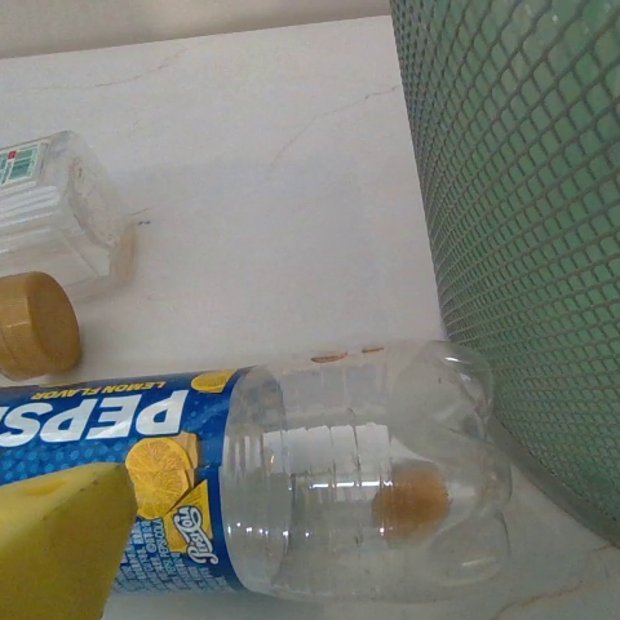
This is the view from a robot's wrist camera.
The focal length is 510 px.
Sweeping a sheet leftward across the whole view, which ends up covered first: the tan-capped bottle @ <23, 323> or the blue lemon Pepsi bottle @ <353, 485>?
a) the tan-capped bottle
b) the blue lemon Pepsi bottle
b
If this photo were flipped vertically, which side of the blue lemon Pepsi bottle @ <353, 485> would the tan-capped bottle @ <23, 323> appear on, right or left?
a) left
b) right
a
